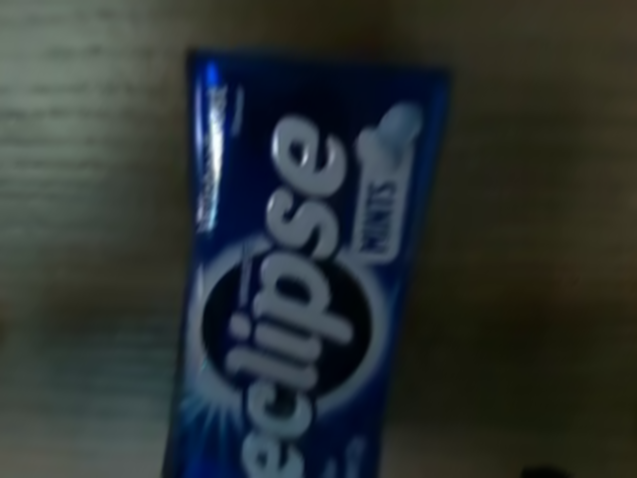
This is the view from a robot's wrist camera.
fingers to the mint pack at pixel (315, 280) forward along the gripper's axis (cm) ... 0.7
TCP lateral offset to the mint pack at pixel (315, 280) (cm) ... right: 1.2
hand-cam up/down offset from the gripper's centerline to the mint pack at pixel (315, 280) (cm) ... up: 3.1
